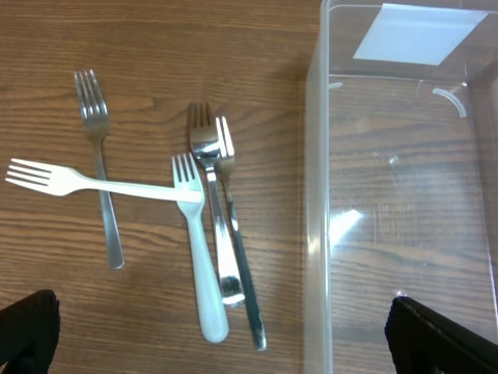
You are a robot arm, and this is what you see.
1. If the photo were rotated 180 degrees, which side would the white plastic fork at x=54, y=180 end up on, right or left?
Right
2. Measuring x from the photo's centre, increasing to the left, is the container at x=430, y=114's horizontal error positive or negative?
Negative
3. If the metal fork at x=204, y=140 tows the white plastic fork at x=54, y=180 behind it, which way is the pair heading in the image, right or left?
Right
